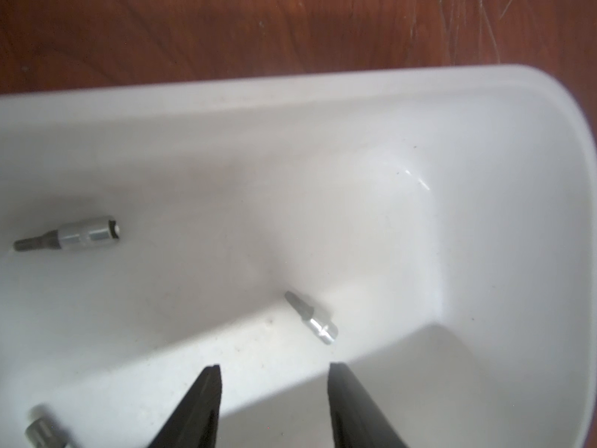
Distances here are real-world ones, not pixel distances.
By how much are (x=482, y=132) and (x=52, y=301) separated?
0.643 ft

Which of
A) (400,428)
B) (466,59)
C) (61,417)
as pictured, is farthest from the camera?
(466,59)

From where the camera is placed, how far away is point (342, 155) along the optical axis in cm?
13.5

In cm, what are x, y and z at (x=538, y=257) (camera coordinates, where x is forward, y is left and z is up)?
(12.3, -10.7, -1.4)

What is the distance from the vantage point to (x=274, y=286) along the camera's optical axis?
0.415 feet

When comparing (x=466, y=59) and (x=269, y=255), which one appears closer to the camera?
(x=269, y=255)

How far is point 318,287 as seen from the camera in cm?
13.5

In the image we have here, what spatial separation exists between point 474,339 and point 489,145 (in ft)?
0.349

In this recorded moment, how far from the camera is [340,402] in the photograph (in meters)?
0.080

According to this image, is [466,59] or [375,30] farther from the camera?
[466,59]

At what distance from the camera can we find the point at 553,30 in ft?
0.612

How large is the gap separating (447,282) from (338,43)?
146 millimetres

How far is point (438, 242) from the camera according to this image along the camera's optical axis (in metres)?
0.161

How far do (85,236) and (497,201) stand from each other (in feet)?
0.617

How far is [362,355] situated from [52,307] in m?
0.153

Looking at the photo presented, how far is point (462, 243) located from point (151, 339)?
17.4cm

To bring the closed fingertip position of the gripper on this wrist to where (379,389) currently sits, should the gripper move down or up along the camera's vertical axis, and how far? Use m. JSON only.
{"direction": "down", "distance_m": 0.033}

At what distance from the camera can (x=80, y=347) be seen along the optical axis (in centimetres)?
9.7

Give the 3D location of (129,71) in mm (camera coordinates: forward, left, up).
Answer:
(101, 72, 60)

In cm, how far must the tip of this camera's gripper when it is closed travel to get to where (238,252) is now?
5.2

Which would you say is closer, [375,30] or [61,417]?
[61,417]

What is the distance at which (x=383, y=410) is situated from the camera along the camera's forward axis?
13.4 centimetres

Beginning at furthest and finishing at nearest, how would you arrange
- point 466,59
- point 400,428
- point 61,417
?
point 466,59 → point 400,428 → point 61,417

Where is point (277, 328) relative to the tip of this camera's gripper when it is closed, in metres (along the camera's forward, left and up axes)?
(0.035, 0.003, 0.002)

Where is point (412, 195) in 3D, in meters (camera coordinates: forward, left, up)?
(0.152, -0.065, 0.015)

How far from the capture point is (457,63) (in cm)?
16.1

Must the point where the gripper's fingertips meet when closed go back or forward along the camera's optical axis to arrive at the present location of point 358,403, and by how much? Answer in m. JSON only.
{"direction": "back", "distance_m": 0.022}
